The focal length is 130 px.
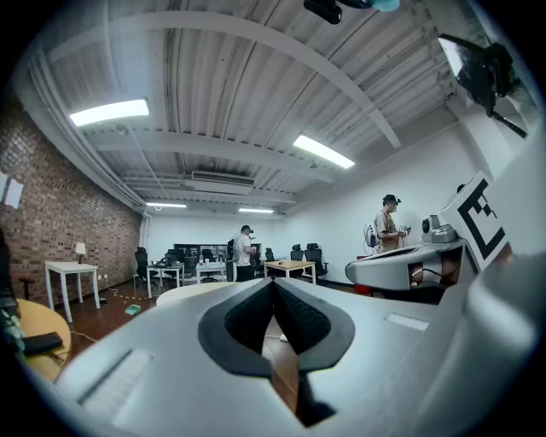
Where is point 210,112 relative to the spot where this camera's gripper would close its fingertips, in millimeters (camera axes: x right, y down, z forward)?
(-867, -1476, 1288)

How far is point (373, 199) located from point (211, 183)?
351.2cm

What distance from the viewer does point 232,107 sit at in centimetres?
141.5

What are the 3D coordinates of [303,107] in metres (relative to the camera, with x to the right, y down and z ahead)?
(0.431, -1.495, 1.450)

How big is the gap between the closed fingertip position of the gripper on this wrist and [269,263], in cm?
338.0

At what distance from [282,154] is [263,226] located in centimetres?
365.4

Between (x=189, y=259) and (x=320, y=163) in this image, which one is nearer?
(x=320, y=163)

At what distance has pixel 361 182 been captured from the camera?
2.475 m

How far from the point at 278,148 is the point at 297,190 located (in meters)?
2.179

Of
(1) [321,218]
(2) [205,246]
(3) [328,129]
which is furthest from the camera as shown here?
(2) [205,246]

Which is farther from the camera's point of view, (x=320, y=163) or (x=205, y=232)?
(x=205, y=232)

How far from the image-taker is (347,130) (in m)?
1.760

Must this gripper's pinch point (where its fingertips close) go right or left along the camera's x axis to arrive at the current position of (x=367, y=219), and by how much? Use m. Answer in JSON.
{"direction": "right", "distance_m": 2.014}

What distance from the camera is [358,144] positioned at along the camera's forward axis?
6.812ft

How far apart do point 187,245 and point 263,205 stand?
133.16 inches

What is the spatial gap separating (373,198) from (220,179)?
3.266 meters

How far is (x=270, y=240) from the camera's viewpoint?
5.594 metres

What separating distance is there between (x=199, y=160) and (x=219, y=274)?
12.933 feet

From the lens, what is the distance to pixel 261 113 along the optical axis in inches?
61.37

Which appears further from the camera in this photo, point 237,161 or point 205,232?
point 205,232

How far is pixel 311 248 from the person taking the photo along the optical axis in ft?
11.745

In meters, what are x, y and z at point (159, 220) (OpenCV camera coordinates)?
(-4.156, 0.226, 3.861)

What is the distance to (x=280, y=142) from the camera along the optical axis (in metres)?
2.129

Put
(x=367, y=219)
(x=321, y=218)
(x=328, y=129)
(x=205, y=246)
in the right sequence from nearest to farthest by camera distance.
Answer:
(x=328, y=129), (x=367, y=219), (x=321, y=218), (x=205, y=246)

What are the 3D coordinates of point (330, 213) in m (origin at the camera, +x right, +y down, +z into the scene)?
(1.572, -0.021, 3.282)

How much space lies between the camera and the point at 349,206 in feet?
9.107

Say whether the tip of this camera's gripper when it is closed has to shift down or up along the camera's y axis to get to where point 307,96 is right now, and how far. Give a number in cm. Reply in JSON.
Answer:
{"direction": "up", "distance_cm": 159.1}
